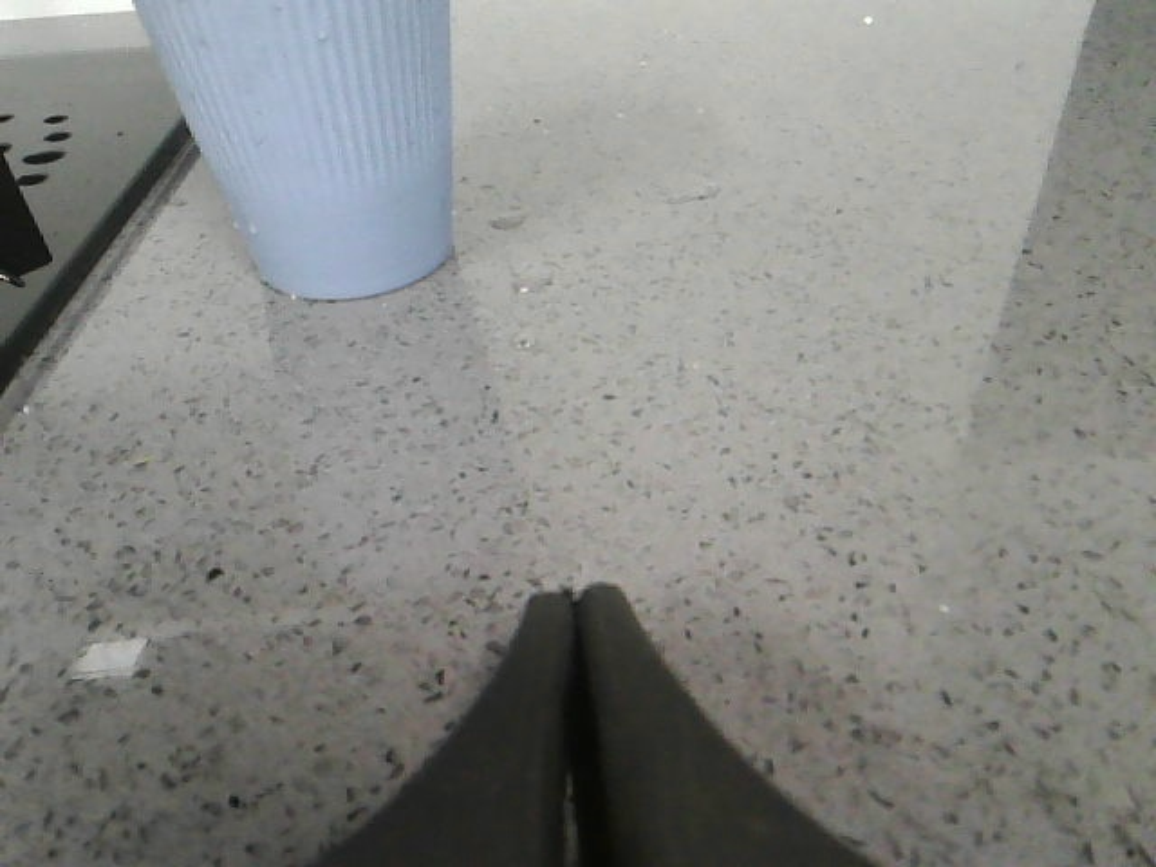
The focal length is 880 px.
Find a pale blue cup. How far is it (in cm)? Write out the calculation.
Location: (306, 138)
Endpoints: (199, 149), (452, 149)
Size in the image = 452 - 199 = 253 px
Actual size ≈ 6.2 cm
Distance = focal length · actual size / size in the image = 880 · 6.2 / 253 = 21.6 cm
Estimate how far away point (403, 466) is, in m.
0.186
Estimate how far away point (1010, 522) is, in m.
0.168
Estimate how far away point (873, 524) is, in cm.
16.8
